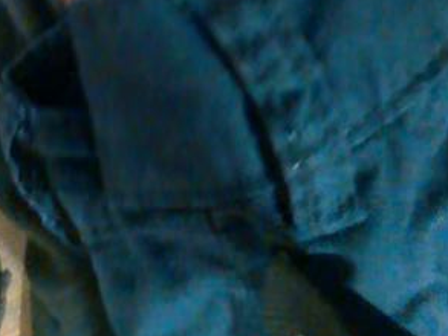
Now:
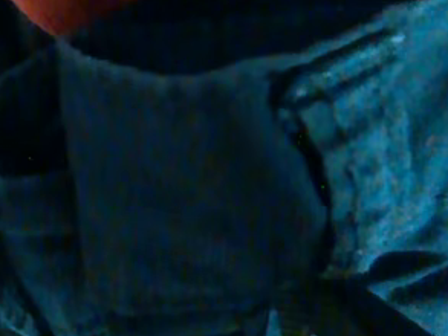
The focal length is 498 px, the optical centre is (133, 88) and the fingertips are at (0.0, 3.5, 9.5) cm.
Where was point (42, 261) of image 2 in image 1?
[70, 175]
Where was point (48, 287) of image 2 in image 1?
[75, 197]
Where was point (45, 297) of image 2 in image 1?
[72, 205]
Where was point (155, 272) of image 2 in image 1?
[146, 167]
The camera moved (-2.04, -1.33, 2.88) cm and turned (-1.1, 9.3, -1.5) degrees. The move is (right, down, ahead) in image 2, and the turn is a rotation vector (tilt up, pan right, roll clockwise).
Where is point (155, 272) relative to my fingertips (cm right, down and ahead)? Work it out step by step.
Same point in image 1: (146, 167)
Lens distortion: small
Corrected for the turn = (146, 167) rotated by (1.1, -9.3, 1.5) degrees = (63, 157)
Disparity in y = 157 - 272 = -115 px
Pixels from centre = 157 - 88 = 69 px
Depth = (focal length * move down - pixels from centre * move ahead) / disparity = (498 * (-1.33) - 69 * 2.88) / (-115) = (-662.34 - 198.72) / (-115) = -861.06 / (-115) = 7.5 cm
Right of the camera = (x - centre x) * depth / focal length = (155 - 133) * 7.5 / 498 = 0.3 cm
Down from the camera = (y - centre y) * depth / focal length = (272 - 88) * 7.5 / 498 = 2.8 cm
Offset = (right, down, depth) - fingertips = (0.3, 2.8, 7.5) - (0.0, 3.5, 9.5) = (0.3, -0.7, -2.0) cm
Would the fingertips close on that exact spot? maybe
